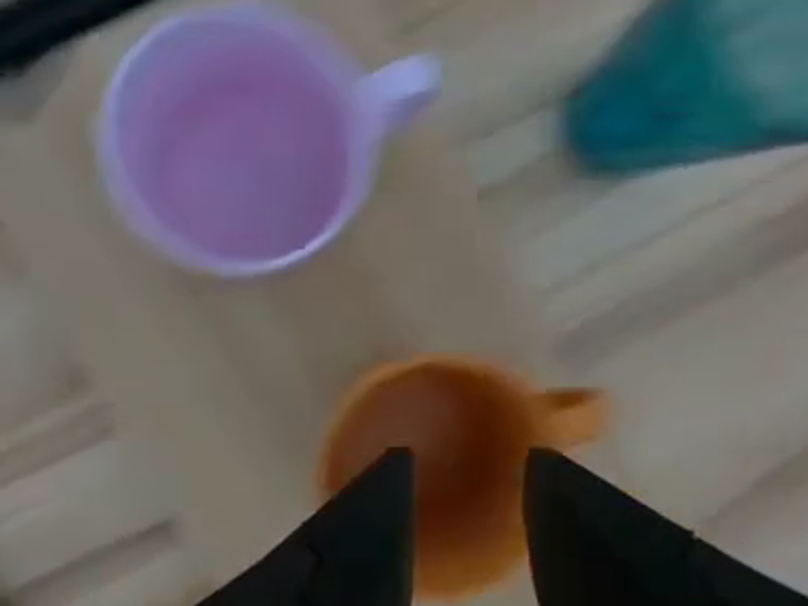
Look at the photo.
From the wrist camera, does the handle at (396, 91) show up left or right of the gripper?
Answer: left
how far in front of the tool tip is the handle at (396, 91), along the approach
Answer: 0.168m
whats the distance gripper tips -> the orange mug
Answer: 0.157m
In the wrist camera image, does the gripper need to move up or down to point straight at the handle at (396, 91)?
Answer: up
